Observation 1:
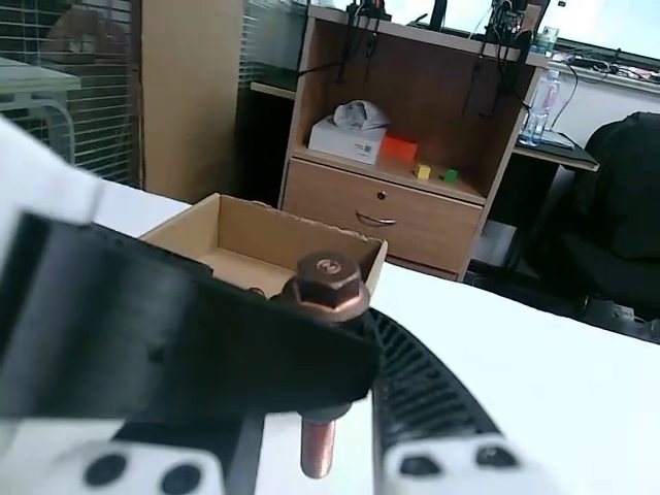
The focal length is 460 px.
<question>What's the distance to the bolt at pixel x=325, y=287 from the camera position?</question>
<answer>11.7 centimeters</answer>
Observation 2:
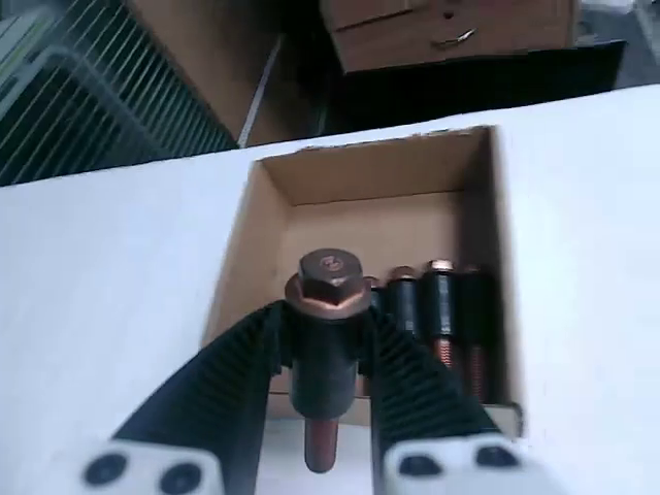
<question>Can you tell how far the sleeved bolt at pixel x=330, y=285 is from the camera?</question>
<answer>11.6 centimeters</answer>
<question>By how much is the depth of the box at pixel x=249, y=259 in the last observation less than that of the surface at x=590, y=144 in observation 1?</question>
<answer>141.9 centimeters</answer>
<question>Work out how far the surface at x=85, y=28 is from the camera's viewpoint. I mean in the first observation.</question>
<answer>105.6 centimeters</answer>
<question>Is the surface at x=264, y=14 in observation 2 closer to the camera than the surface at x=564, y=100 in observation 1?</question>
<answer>yes</answer>
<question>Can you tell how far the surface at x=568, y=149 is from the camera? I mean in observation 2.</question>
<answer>30.3 centimeters</answer>
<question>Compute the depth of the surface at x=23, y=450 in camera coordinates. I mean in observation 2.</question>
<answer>31.9 centimeters</answer>
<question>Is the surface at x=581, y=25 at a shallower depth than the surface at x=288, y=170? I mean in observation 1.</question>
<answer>no</answer>
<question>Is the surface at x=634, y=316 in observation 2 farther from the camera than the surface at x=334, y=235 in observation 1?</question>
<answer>no</answer>
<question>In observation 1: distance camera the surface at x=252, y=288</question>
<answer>37.8 centimeters</answer>
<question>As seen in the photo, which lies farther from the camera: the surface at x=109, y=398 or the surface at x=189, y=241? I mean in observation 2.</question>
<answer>the surface at x=189, y=241</answer>
